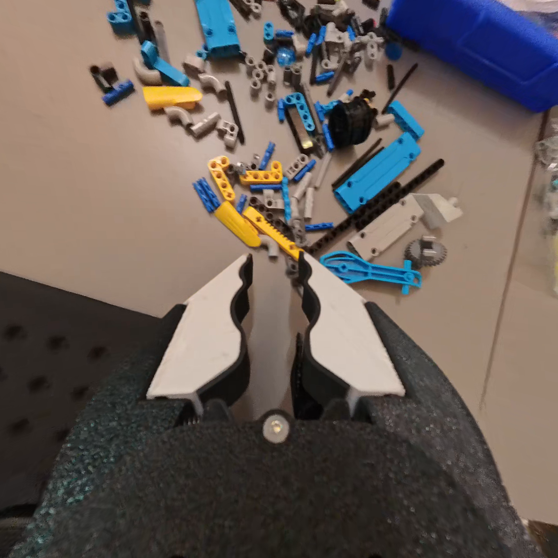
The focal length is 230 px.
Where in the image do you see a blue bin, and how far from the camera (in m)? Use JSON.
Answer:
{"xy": [477, 51], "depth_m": 0.195}

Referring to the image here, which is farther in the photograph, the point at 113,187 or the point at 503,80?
the point at 503,80

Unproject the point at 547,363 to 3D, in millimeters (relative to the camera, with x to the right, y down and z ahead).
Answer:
(265, 83, 231)

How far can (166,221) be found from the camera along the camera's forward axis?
168 mm

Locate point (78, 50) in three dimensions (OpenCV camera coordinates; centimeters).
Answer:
(-13.9, -15.8, 16.2)

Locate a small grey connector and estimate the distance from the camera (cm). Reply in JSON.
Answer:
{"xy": [272, 248], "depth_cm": 17.4}

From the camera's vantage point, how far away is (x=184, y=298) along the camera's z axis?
167 mm

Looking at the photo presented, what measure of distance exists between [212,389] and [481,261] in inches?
10.48

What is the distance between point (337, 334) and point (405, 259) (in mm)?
158

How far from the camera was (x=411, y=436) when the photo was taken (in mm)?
54

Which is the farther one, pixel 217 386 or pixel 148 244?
pixel 148 244

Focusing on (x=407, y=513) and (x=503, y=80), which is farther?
(x=503, y=80)

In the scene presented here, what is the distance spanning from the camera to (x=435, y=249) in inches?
7.54

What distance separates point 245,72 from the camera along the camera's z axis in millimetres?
185

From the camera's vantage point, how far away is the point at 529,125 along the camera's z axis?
0.24m

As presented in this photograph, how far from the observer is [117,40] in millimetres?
167

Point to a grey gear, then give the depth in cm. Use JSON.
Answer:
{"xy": [425, 250], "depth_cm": 18.6}

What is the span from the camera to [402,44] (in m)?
0.21

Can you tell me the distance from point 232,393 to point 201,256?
0.12 metres

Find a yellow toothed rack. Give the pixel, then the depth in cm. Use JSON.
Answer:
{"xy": [268, 229], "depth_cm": 17.5}

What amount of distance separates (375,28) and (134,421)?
31.9cm
